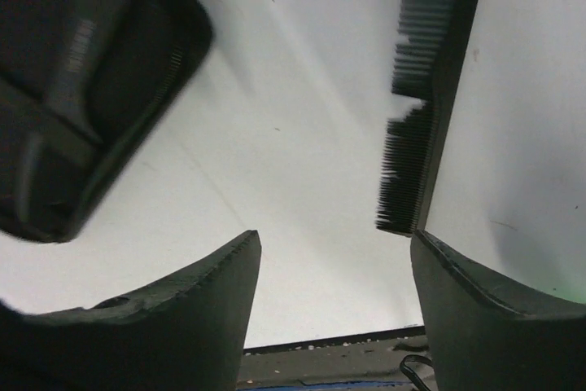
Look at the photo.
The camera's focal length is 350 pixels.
L/R of the black comb near (435, 20) w.r.t. gripper:
right
the black pouch left or right of hand:
left
the black pouch forward distance from tips along the gripper's axis:
7 cm
